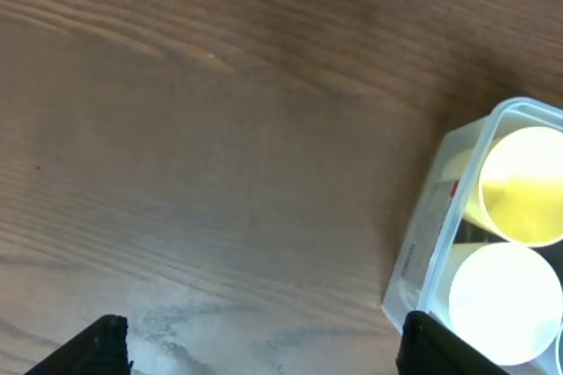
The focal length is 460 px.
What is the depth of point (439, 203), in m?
0.328
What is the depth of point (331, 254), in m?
0.382
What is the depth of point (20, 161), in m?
0.373
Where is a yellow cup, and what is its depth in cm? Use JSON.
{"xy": [530, 196], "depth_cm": 32.7}
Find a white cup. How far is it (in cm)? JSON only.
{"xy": [499, 302], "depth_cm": 29.6}
